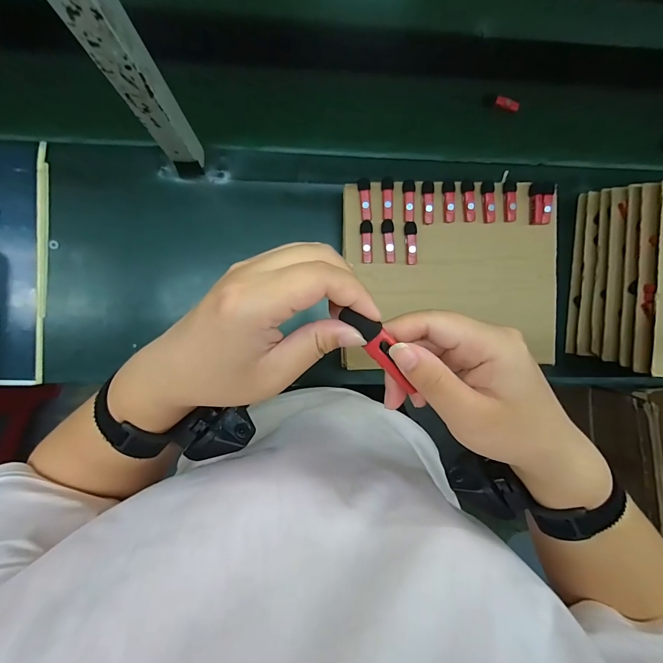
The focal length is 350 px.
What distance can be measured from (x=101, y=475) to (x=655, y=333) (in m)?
0.72

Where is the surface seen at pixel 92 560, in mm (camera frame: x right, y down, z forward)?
(-120, 114, 173)

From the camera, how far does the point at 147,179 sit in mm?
577

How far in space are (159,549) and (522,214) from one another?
2.090 ft

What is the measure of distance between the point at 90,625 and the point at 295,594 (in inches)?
3.42

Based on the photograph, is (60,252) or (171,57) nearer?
(60,252)

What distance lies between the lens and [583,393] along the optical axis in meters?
0.91

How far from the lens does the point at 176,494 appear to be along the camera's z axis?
21.4cm

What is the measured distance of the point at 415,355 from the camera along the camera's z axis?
185 millimetres

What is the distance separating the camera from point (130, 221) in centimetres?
59.7

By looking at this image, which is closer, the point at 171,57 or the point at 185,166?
the point at 185,166

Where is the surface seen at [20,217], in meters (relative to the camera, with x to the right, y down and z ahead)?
(-0.512, -0.188, 0.571)

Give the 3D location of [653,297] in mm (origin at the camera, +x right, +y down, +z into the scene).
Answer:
(493, -52, 529)

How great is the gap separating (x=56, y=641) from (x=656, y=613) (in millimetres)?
341

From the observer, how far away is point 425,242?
0.55 meters

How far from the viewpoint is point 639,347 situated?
0.55 metres

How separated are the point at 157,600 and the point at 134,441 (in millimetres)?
98

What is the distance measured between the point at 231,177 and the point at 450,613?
0.63 meters

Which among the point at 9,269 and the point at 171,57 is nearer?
the point at 9,269

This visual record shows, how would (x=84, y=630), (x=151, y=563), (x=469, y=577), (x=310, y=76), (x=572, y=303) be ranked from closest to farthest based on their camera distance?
(x=84, y=630) → (x=151, y=563) → (x=469, y=577) → (x=310, y=76) → (x=572, y=303)

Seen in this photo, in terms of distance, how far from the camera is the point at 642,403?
0.75 m

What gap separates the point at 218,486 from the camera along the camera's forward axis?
0.708 ft

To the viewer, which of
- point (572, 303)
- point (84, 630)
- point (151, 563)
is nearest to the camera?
point (84, 630)
